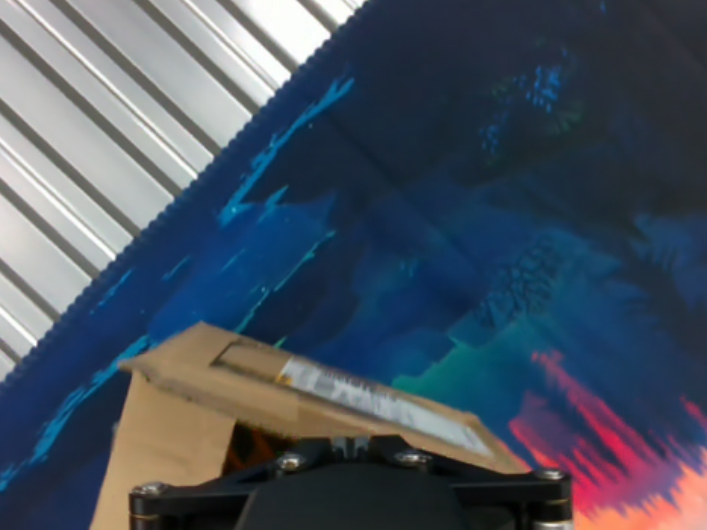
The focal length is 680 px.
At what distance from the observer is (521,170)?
49.3cm

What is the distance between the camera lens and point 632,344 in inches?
19.56

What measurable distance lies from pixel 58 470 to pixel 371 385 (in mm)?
226

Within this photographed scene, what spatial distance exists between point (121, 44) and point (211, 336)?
0.216 m

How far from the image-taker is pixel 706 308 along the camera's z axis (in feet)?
1.639

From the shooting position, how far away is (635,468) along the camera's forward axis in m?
0.497

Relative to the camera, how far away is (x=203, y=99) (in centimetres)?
48.3

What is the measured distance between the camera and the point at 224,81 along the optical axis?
1.586ft

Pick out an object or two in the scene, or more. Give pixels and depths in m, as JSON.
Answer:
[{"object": "box", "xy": [193, 415], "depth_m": 0.331}, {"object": "slatted metal table", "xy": [17, 171], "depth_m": 0.476}]

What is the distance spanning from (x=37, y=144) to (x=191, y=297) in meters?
0.149

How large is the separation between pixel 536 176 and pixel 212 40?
0.249m

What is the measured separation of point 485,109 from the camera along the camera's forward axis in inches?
19.39

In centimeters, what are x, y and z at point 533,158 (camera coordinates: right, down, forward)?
(13.0, -7.7, 49.4)

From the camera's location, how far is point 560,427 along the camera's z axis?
19.44 inches

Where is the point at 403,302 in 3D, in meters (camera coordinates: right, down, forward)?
(0.036, 0.027, 0.489)
